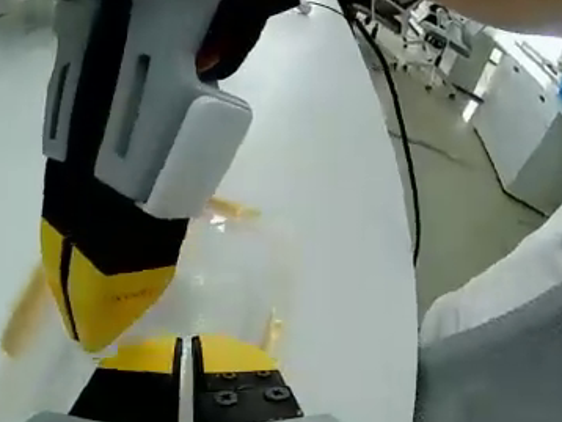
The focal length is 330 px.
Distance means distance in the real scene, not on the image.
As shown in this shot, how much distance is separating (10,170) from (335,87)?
0.435m

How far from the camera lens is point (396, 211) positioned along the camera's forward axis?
334mm

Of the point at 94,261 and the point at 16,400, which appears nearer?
the point at 94,261

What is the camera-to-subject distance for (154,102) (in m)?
0.064

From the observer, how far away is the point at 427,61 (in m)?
2.574

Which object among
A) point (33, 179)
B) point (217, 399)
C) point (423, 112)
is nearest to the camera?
point (217, 399)

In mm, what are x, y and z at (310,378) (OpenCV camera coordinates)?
(26, 113, 206)

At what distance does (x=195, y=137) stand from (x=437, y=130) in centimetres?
231.7

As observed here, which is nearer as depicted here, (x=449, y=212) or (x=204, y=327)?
(x=204, y=327)

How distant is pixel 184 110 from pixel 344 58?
22.54 inches

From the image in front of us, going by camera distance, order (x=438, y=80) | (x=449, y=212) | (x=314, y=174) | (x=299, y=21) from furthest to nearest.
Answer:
(x=438, y=80), (x=449, y=212), (x=299, y=21), (x=314, y=174)

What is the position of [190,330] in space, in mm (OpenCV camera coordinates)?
(-55, 79, 202)

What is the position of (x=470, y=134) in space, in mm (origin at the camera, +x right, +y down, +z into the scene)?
(1503, -523, 2221)

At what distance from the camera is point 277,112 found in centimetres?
38.3

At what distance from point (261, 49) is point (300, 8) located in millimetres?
293

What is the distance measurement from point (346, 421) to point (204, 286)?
142 mm

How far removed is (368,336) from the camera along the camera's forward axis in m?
0.238

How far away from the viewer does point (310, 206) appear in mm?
303

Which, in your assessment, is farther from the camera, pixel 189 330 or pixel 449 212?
pixel 449 212

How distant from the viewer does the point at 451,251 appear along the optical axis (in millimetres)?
1407

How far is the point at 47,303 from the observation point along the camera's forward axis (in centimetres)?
17.6

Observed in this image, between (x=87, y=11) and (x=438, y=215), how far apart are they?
1676mm

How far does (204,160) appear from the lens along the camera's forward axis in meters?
0.072
